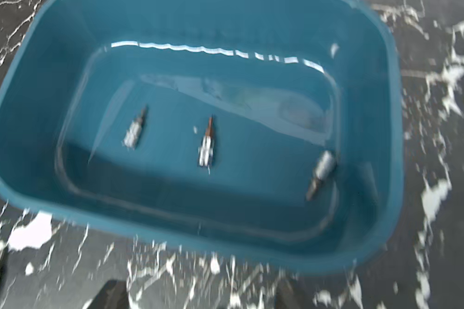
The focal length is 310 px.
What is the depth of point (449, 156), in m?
0.22
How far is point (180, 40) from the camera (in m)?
0.27
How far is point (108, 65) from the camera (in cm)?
28.0
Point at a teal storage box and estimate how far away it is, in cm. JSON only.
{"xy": [275, 58], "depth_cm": 26.0}
